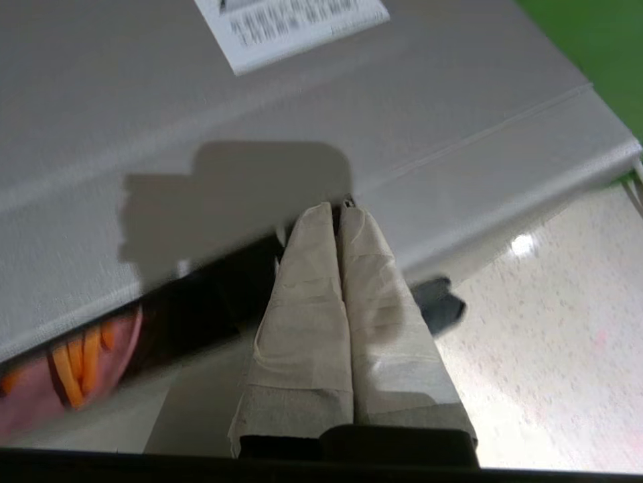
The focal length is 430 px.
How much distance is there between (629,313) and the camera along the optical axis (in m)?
0.424

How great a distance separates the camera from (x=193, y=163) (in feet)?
0.419

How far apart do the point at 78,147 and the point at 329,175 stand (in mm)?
78

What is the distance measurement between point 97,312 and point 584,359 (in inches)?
16.83

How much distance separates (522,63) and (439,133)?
42mm

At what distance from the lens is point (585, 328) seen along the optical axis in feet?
1.359

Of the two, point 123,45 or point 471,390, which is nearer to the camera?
point 123,45

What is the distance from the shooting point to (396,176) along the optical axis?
13.0 centimetres

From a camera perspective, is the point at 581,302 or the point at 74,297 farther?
the point at 581,302

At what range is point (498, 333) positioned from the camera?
40.6 centimetres

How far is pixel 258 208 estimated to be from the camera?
12.4 centimetres

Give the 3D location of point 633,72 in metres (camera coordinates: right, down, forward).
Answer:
(0.351, -0.190, 0.505)

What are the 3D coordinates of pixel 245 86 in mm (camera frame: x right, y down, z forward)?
(-25, -50, 138)

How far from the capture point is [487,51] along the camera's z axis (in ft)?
0.484

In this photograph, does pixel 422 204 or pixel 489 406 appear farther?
pixel 489 406

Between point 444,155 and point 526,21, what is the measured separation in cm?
6.6

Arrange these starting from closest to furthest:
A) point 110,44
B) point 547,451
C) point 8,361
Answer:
1. point 8,361
2. point 110,44
3. point 547,451

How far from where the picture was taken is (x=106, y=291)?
113 mm

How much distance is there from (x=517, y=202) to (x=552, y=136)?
0.086 feet

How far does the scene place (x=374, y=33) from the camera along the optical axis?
5.83 inches

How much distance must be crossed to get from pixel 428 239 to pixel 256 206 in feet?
0.164

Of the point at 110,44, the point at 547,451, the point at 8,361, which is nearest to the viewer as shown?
the point at 8,361

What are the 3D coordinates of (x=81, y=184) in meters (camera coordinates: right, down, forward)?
(-0.072, -0.017, 0.123)
